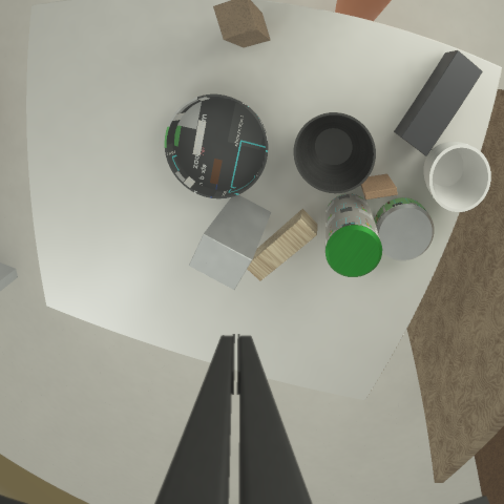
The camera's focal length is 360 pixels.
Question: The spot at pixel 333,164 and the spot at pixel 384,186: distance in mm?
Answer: 84

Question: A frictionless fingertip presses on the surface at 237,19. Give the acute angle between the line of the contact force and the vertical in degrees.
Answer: 0

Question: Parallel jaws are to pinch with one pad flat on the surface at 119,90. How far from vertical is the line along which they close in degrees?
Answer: 0

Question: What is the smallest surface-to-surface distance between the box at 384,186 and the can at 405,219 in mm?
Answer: 28

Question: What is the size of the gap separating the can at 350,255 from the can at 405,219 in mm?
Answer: 5

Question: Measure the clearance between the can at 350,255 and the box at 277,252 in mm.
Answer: 13

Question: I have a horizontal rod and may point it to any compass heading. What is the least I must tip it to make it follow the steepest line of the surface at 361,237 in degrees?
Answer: 1

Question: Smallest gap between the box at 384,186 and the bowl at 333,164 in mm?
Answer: 6

